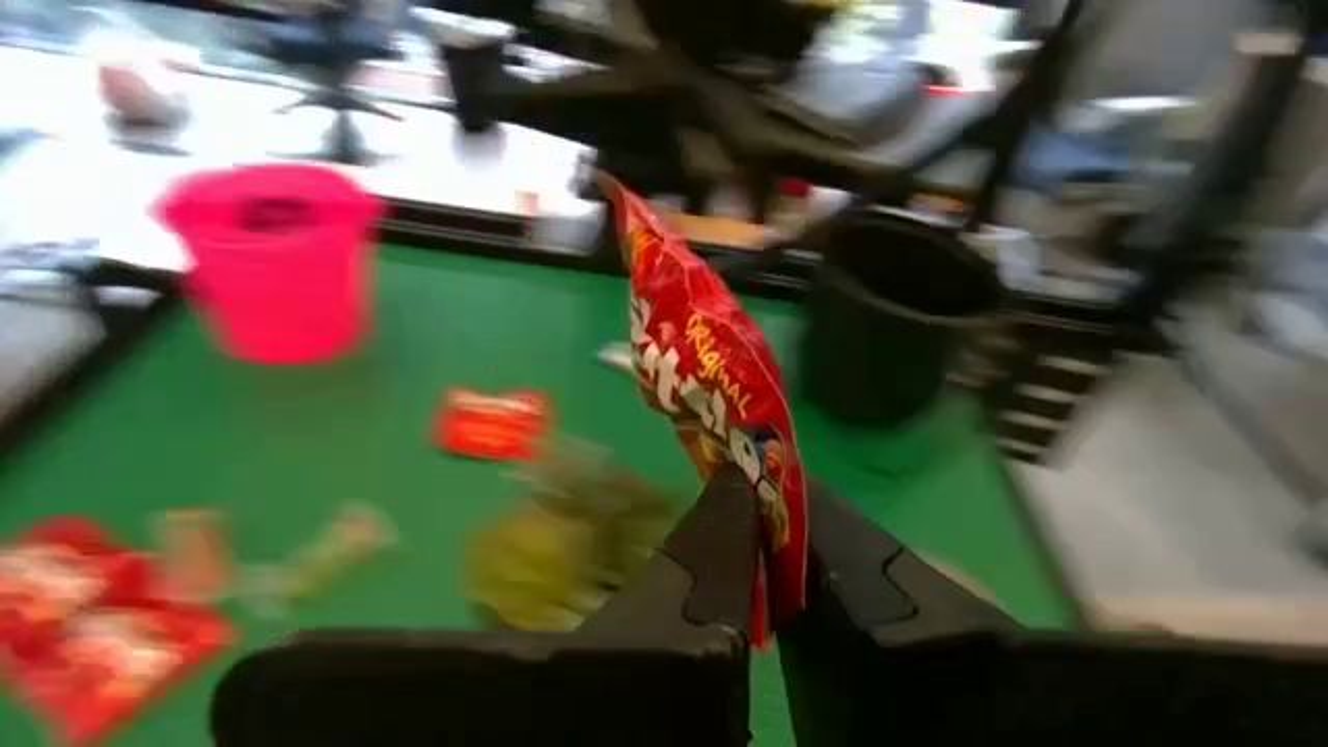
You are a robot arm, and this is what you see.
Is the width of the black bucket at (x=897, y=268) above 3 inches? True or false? true
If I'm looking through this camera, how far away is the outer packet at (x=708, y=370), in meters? 0.103 meters or so.
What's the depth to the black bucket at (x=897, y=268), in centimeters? Roughly 63.4 centimeters.
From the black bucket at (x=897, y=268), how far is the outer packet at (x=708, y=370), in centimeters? About 58.0 centimeters, straight-line.
